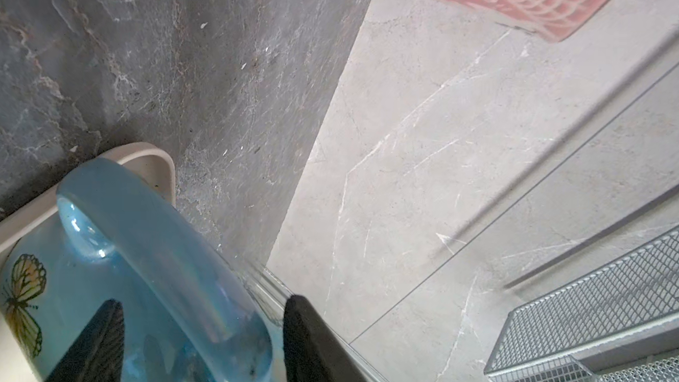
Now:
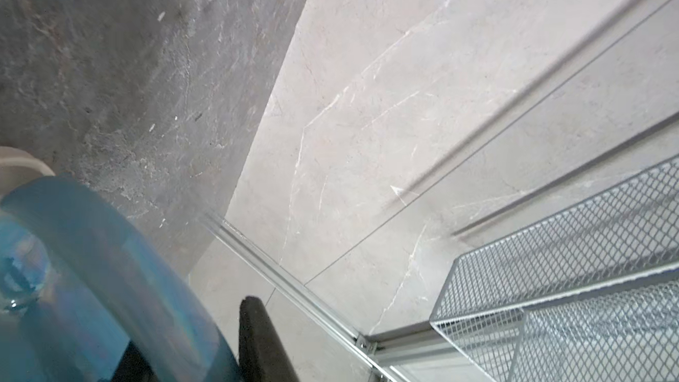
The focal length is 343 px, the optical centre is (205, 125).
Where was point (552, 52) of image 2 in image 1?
[581, 104]
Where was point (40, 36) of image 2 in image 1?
[179, 75]
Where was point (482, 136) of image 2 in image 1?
[524, 183]
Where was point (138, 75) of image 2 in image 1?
[223, 108]
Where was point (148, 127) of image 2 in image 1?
[222, 151]
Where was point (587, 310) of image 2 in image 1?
[663, 375]
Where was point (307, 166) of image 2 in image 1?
[351, 212]
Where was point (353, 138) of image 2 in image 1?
[396, 184]
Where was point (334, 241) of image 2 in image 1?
[380, 292]
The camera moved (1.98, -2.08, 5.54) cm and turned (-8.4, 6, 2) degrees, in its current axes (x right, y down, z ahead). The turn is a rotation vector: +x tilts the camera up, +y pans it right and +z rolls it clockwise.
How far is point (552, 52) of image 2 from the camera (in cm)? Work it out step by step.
Match in image 1: (581, 104)
Lens distortion: small
Corrected for the turn = (581, 104) rotated by (8.4, -6, -2) degrees = (515, 46)
Parallax in x = 515 - 552 = -37 px
Pixels from centre = 515 - 205 = 310 px
Depth = (focal length · move right - pixels from centre · move ahead) / parallax = (343 · 1.98 - 310 · 5.54) / (-37) = (679.14 - 1717.4) / (-37) = -1038.26 / (-37) = 28.1 cm
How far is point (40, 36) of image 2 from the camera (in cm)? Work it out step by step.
Match in image 1: (179, 75)
Lens distortion: small
Corrected for the turn = (179, 75) rotated by (8.4, -6, -2) degrees = (138, 23)
Parallax in x = 138 - 40 = 98 px
Pixels from centre = 138 - 205 = -67 px
Depth = (focal length · move right - pixels from centre · move ahead) / parallax = (343 · 1.98 - (-67) · 5.54) / 98 = (679.14 - (-371.18)) / 98 = 1050.32 / 98 = 10.7 cm
